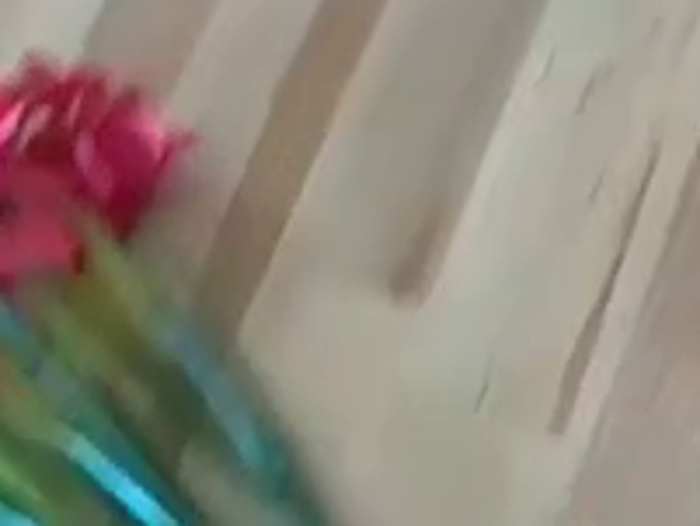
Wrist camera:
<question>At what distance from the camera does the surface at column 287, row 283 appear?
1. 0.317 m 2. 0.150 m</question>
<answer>1. 0.317 m</answer>
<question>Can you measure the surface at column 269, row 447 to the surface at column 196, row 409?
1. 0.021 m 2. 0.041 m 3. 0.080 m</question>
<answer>1. 0.021 m</answer>
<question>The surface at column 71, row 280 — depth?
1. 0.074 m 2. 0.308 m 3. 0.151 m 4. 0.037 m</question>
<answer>2. 0.308 m</answer>
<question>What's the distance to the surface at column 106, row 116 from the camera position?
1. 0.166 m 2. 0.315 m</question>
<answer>2. 0.315 m</answer>
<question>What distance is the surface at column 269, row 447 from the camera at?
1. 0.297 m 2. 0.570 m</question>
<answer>1. 0.297 m</answer>
